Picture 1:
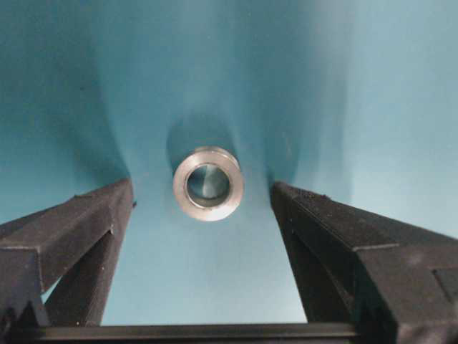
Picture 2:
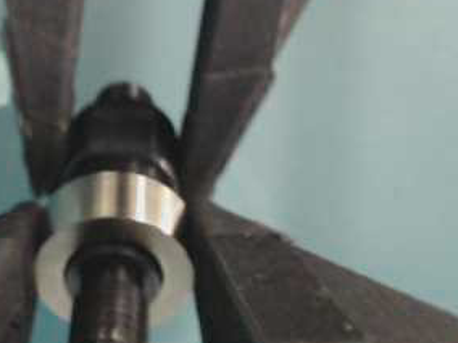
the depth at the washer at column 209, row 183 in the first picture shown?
Its depth is about 13.3 cm.
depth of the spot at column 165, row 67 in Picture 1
I'd estimate 12.8 cm.
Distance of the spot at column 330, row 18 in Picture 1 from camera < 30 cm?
yes
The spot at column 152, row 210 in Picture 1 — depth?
Approximately 13.5 cm.
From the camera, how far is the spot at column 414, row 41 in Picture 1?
It's about 12.9 cm away.
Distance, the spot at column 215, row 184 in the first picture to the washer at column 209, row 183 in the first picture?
Straight line: 0.2 cm.
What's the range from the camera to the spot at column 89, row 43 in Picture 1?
That's 12.6 cm.
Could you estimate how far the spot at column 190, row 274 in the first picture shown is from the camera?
14.1 cm or so.
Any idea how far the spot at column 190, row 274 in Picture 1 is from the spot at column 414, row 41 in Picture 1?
Around 9.5 cm, point to point.
